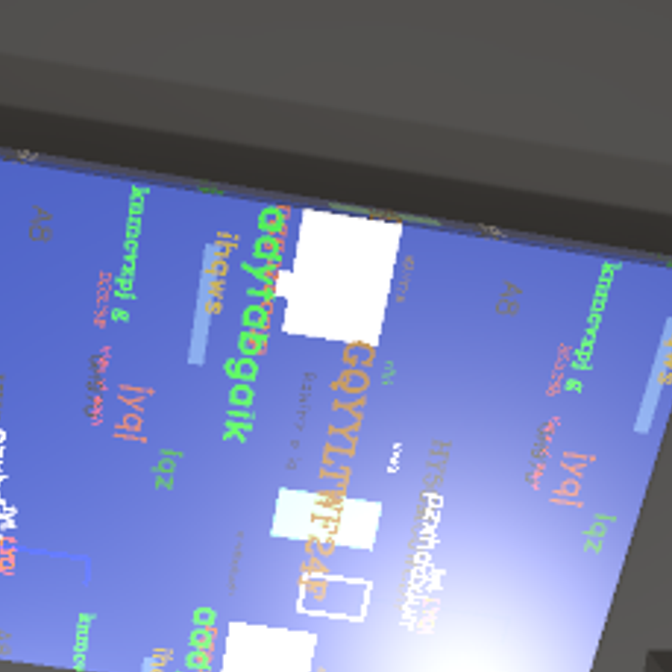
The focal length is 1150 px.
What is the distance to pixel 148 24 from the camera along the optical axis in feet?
0.851

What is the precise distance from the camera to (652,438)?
0.278 metres

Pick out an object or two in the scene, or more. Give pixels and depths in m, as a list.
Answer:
- book (262, 435): 0.270 m

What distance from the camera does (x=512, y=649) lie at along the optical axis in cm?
29.0

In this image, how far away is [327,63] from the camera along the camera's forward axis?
0.869ft

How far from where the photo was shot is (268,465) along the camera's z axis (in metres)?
0.272
